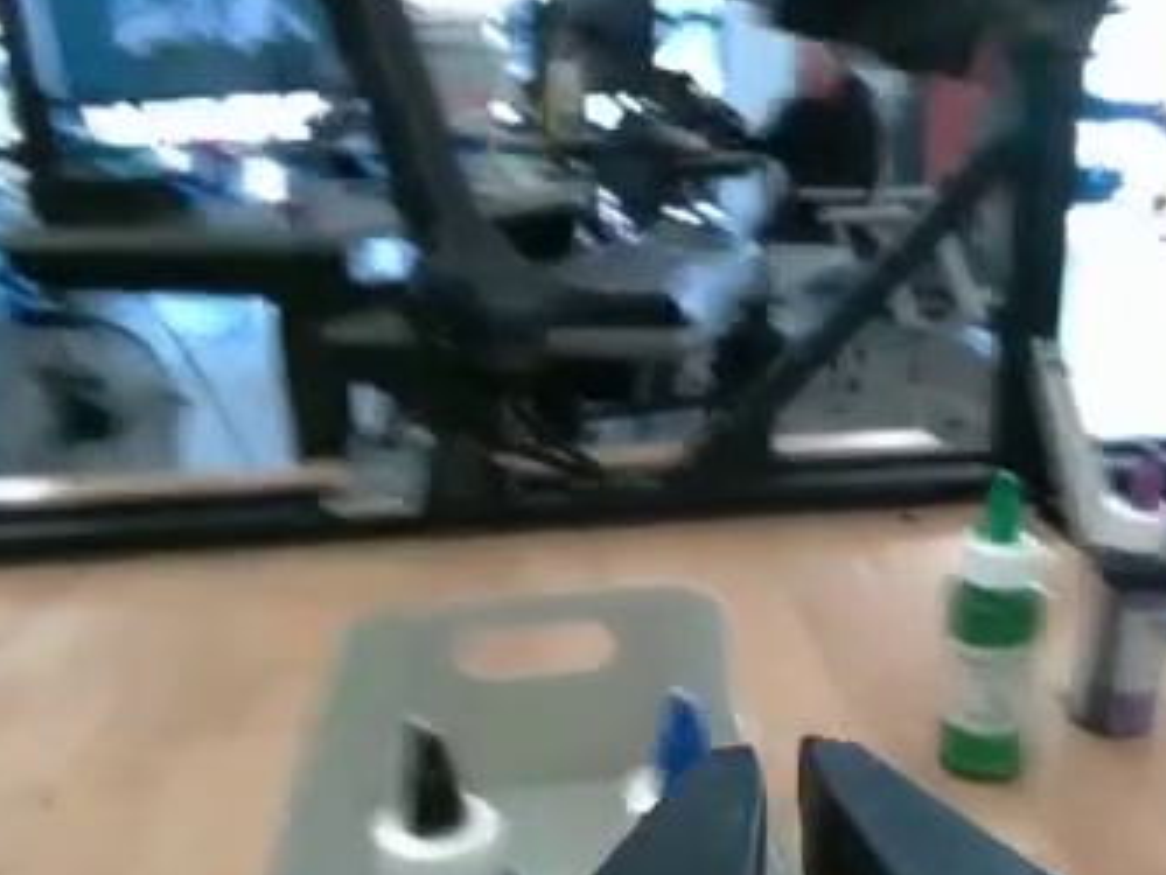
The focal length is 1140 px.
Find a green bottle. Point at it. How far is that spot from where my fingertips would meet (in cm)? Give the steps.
Where the fingertips would meet: pixel (769, 771), depth ≈ 11.0 cm
Green bottle: pixel (992, 593), depth ≈ 42.2 cm
Forward = object depth - fingertip depth = 42.2 - 11.0 = 31.2 cm
Right of the fingertips ≈ 11.2 cm
Down from the fingertips ≈ -1.1 cm
Total distance = √(forward² + right² + down²) = √(31.2² + 11.2² + (-1.1)²) = 33.2 cm
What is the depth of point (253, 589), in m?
0.65
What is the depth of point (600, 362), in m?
0.99
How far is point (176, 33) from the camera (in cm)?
118.1
